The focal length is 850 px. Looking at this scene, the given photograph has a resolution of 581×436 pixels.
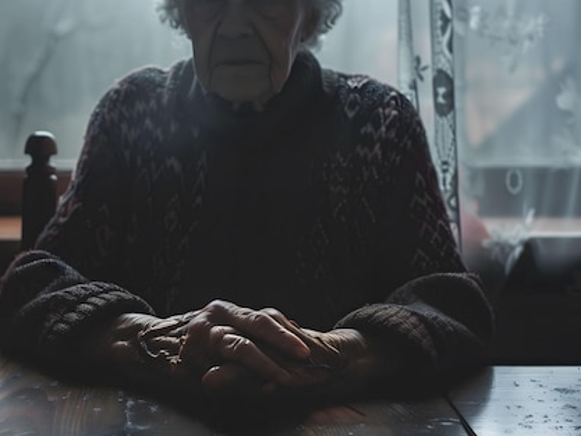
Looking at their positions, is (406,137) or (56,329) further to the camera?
(406,137)

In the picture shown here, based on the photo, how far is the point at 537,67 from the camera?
59.6 inches

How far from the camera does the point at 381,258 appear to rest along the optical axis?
1.26m

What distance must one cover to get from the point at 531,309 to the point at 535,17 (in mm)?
522

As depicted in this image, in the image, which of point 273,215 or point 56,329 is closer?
point 56,329

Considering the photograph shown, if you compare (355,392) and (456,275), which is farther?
(456,275)

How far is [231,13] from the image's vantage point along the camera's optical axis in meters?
1.23

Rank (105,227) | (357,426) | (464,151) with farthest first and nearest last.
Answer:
(464,151), (105,227), (357,426)

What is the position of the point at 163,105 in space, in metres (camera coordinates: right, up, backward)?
(-0.20, 0.18, -1.35)

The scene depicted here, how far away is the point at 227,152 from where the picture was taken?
132 centimetres

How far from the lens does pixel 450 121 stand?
4.63ft

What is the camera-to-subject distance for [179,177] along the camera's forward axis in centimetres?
132

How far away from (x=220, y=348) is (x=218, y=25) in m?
0.55

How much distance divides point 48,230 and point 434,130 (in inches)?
25.5

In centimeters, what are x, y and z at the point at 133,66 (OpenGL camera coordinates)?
(-32, 31, -174)

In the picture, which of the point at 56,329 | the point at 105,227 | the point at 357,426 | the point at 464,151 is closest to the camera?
the point at 357,426

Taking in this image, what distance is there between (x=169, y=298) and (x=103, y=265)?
0.12 metres

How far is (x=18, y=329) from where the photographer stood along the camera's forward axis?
103 cm

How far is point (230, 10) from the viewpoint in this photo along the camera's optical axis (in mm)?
1232

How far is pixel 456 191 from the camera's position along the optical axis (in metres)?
1.43

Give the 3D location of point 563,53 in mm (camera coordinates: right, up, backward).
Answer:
(476, 287, -1513)

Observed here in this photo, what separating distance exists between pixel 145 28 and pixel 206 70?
0.54 meters

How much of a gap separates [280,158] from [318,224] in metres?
0.12
